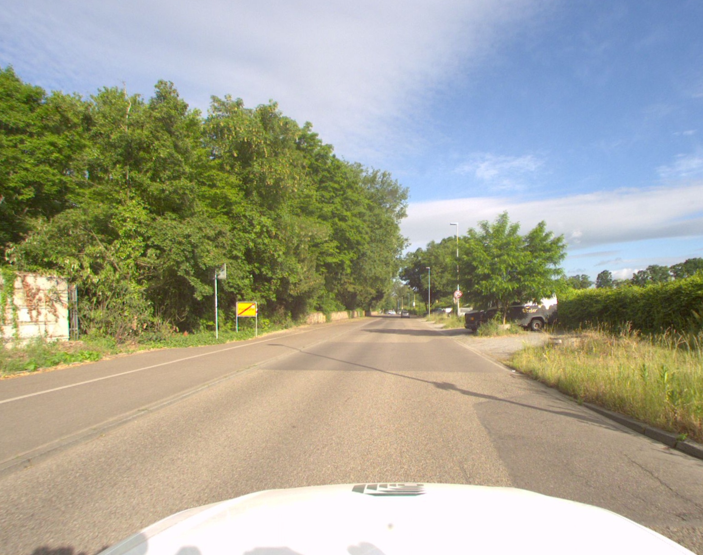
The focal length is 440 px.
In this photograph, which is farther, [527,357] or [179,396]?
[527,357]

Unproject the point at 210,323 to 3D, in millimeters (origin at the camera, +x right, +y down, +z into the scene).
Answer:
(-6872, 2277, 22125)

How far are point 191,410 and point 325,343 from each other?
41.2 ft

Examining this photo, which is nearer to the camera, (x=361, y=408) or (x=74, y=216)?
(x=361, y=408)

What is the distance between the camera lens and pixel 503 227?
21.7 meters

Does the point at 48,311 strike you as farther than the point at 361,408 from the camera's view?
Yes

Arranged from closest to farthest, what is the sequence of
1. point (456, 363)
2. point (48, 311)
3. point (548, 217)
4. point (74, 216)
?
point (456, 363) < point (48, 311) < point (74, 216) < point (548, 217)

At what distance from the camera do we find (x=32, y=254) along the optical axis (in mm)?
18084

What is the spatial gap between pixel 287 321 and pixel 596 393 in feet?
90.7

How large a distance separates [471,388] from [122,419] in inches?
222

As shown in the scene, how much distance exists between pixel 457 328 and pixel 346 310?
130 ft

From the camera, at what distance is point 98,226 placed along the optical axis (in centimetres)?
1989

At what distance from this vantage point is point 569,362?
9.12 m

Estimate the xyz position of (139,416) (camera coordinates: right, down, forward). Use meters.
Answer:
(-2.95, 1.94, 6.21)

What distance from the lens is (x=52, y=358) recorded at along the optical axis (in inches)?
442

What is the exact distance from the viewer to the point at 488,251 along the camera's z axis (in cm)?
2205

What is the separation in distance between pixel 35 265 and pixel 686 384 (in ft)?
73.2

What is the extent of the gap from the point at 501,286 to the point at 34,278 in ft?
63.7

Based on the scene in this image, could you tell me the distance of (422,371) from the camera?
10.3 meters

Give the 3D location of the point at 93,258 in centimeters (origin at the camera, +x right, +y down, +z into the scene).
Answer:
(-1064, -73, 1919)

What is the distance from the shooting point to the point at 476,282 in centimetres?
2220

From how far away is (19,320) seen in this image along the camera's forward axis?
15.9m

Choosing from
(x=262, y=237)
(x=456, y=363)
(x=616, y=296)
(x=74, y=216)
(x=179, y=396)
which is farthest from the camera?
(x=262, y=237)
